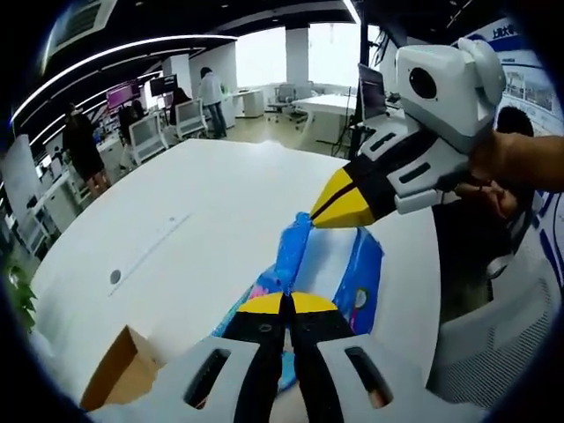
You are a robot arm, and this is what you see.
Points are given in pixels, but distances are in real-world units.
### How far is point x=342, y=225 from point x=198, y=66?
About 7235 millimeters.

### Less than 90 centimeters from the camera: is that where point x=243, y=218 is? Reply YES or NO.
YES.

